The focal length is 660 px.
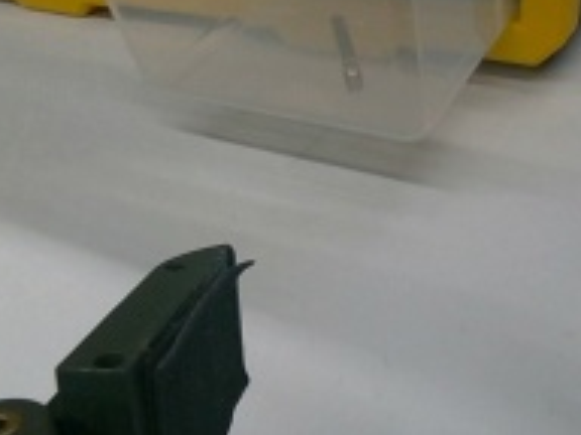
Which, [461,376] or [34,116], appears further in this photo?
[34,116]

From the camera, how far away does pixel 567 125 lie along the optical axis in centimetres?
22.9

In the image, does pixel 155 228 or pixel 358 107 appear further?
pixel 155 228

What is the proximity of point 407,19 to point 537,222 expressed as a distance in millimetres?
73

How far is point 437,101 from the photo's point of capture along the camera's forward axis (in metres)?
0.197

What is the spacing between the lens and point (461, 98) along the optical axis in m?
0.256

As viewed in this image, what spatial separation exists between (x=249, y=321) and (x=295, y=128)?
9.9cm

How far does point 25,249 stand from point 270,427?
0.391ft

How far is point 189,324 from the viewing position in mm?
83

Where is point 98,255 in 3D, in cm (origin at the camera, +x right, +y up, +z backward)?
(-6.1, -1.3, -22.6)

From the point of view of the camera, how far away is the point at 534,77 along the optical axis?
0.258 metres

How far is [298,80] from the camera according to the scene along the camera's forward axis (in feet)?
0.689

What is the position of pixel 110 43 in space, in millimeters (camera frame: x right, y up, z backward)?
(-88, 87, -357)

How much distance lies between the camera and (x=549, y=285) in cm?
17.4

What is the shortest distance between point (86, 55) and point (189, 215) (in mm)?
156

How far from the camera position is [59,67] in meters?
0.345

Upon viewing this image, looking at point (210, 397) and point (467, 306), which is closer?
point (210, 397)

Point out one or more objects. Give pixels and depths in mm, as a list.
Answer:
- small metal screw [346,55]: 193 mm
